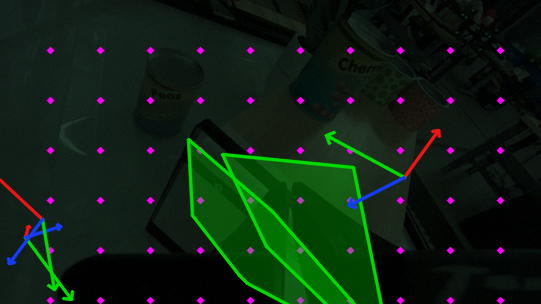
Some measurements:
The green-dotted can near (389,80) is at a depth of forty centimetres.
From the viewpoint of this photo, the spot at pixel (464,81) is four hundred sixty-five centimetres away.
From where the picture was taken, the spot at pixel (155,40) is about forty-nine centimetres away.
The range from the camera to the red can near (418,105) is forty centimetres.
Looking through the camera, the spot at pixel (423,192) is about two hundred twenty-nine centimetres away.
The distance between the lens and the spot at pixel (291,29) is seventy-eight centimetres.
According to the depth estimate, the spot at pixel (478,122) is three hundred ninety-six centimetres from the camera.
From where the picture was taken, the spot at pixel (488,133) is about three hundred ninety centimetres away.
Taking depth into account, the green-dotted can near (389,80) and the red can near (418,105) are six centimetres apart.
